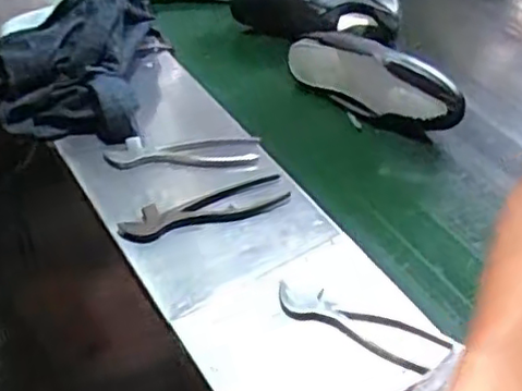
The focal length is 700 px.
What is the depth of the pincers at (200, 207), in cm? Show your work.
Opposite edges: (117, 232), (287, 190)
Physical span ~ 20.8 cm
Apparent span = sqrt((287 - 117)**2 + (232 - 190)**2) = 175 px
Distance from the camera = focal length * physical span / apparent span = 700 * 20.8 / 175 = 83.2 cm
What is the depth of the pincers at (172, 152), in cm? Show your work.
Opposite edges: (103, 155), (257, 152)
Physical span ~ 20.0 cm
Apparent span = sqrt((257 - 103)**2 + (155 - 152)**2) = 154 px
Distance from the camera = focal length * physical span / apparent span = 700 * 20.0 / 154 = 90.9 cm
